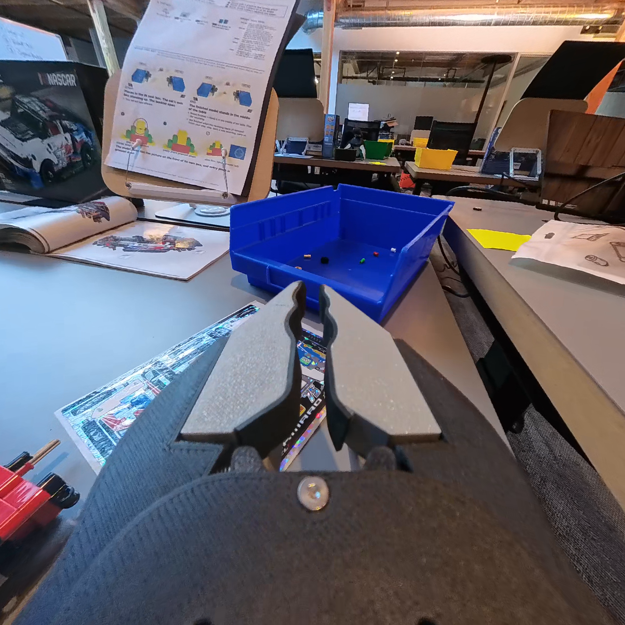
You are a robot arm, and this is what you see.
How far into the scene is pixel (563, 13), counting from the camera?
4439 mm
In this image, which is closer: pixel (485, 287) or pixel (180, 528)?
pixel (180, 528)
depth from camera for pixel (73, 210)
445 mm
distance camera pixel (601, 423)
129 mm
